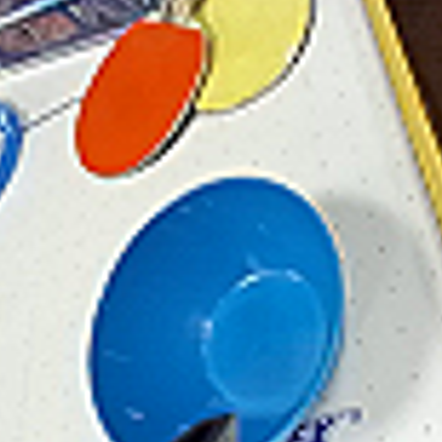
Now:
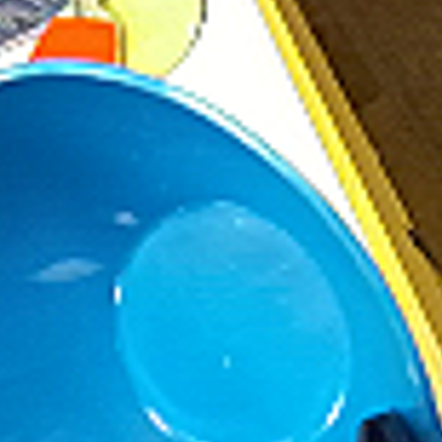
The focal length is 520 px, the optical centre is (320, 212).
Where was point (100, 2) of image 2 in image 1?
[192, 11]
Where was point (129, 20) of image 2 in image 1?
[220, 33]
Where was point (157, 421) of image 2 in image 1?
out of view
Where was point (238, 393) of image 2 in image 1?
out of view
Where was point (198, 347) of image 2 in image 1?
out of view
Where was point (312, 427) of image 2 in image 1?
out of view
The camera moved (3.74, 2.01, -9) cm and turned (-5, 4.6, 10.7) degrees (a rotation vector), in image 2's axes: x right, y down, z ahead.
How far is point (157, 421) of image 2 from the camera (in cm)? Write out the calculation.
Match in image 1: out of view, so can't triangulate
Depth by eye ≈ 19.0 cm
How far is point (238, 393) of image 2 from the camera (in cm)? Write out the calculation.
Match in image 1: out of view, so can't triangulate
Depth by eye ≈ 17.2 cm
